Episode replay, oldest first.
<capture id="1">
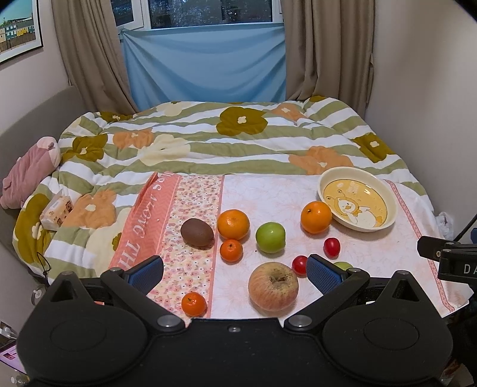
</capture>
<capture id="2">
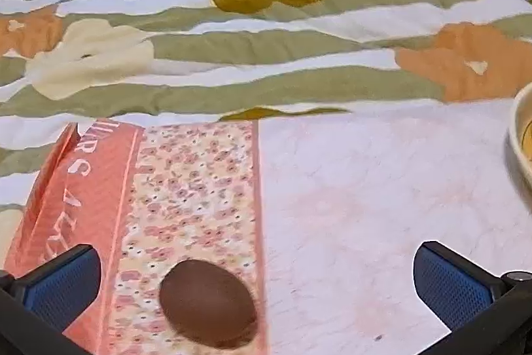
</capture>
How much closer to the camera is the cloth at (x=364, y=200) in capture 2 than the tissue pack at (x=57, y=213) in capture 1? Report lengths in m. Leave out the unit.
0.261
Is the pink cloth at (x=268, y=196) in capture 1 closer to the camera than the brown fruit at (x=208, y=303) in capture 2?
no
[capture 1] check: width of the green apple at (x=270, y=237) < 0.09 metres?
yes
